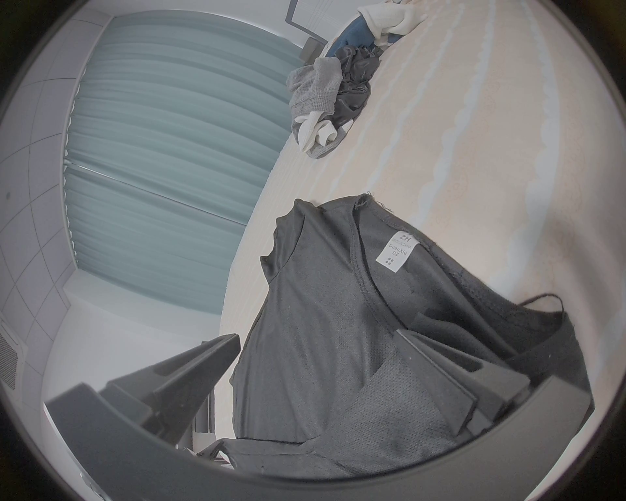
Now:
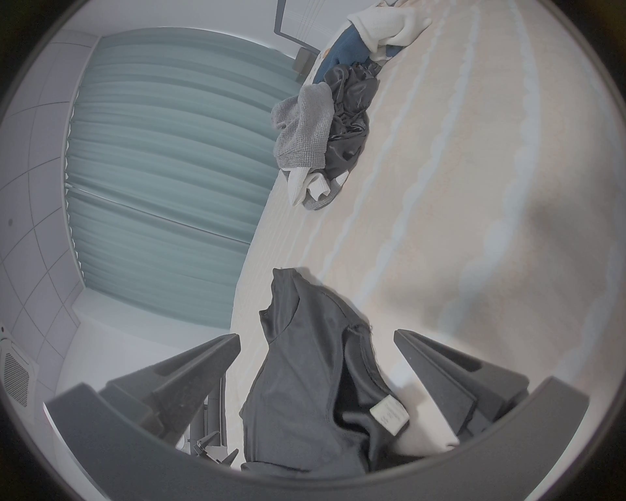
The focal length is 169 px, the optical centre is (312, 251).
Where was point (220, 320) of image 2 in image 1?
[212, 304]
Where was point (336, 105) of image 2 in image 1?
[344, 74]
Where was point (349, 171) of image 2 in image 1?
[354, 120]
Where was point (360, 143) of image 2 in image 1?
[363, 99]
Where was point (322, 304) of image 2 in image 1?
[331, 209]
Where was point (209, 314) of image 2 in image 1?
[201, 298]
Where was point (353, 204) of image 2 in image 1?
[357, 139]
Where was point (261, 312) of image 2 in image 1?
[262, 258]
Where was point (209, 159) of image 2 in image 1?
[212, 139]
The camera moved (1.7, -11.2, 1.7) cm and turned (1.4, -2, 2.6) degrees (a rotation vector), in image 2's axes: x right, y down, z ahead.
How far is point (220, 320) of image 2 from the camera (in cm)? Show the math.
In image 1: (212, 304)
Lens distortion: too large to triangulate
Estimated depth ≈ 219.6 cm
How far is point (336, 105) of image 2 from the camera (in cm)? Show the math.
In image 1: (344, 74)
Lens distortion: too large to triangulate
Estimated depth ≈ 23.7 cm
